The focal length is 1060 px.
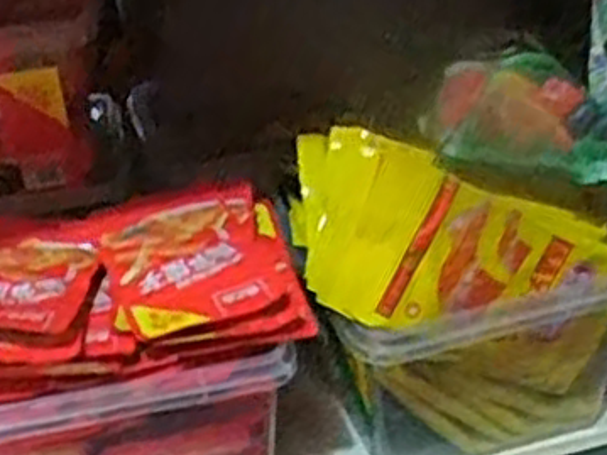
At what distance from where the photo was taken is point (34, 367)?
446 mm

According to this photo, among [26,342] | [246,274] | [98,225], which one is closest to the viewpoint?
[26,342]

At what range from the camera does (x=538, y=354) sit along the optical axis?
517 mm

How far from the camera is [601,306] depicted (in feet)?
1.665

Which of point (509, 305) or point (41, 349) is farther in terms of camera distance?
point (509, 305)

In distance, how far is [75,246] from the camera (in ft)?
1.730

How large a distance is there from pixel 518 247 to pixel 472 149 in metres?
0.051

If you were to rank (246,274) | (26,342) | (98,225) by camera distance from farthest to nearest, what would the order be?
(98,225) → (246,274) → (26,342)

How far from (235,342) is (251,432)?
58mm

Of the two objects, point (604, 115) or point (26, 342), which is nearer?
point (26, 342)

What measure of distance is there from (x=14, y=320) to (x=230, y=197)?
5.80 inches

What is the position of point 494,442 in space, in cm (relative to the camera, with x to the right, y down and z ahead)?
(9.8, 11.0, 55.2)

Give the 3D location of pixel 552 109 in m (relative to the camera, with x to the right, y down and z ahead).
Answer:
(0.116, -0.055, 0.512)

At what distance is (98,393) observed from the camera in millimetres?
452

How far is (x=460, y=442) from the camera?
0.547 metres

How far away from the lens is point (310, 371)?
582 mm

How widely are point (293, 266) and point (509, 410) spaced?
0.447 ft

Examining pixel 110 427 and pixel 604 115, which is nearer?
pixel 110 427

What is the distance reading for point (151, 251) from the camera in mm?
506

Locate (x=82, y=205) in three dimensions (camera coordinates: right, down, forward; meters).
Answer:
(-0.127, -0.013, 0.602)

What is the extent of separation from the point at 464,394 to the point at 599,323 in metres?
0.074

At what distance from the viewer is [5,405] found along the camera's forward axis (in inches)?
17.66

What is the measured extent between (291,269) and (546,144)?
0.133 metres
